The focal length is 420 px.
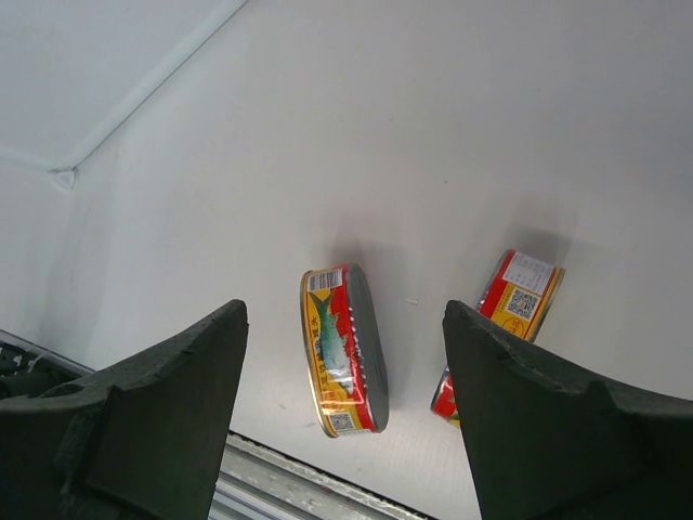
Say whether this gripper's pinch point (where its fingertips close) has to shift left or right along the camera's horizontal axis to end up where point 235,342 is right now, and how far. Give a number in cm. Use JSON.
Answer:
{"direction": "left", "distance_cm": 3.5}

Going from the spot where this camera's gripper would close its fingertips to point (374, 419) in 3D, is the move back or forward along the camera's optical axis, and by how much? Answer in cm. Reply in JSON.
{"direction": "forward", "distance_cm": 18.6}

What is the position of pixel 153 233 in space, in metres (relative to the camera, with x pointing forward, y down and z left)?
(0.494, -0.031, 0.231)

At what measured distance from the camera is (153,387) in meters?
0.079

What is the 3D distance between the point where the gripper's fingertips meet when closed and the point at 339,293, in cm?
19.5

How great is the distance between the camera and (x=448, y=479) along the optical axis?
1.196 feet

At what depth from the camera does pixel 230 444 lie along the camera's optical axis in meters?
0.437

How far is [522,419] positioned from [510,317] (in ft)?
0.764

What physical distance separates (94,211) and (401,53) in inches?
16.26

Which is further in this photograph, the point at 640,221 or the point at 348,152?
the point at 348,152

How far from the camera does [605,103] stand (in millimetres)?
352

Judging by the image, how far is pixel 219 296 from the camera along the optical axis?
457mm

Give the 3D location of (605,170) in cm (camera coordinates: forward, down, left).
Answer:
(34.7, -7.4, -21.2)

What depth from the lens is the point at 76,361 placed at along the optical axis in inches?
20.33

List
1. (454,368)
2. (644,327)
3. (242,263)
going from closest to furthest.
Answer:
(454,368) < (644,327) < (242,263)

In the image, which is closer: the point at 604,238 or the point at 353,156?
the point at 604,238

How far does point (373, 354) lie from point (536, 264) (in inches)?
5.97

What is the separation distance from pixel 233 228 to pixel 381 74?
222 millimetres

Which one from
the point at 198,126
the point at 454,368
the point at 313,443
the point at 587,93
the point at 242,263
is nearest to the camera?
the point at 454,368

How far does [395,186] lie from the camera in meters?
0.404

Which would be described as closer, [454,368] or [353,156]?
[454,368]

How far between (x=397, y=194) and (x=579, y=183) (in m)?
0.156

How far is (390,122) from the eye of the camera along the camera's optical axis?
41.2cm

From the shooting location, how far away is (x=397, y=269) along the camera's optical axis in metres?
0.397

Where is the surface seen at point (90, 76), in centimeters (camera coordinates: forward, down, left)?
(44.6, -19.5, 27.7)

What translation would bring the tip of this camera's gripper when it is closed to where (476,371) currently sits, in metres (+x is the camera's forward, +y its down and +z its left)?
(-0.040, 0.012, -0.035)

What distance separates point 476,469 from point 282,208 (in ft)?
1.194
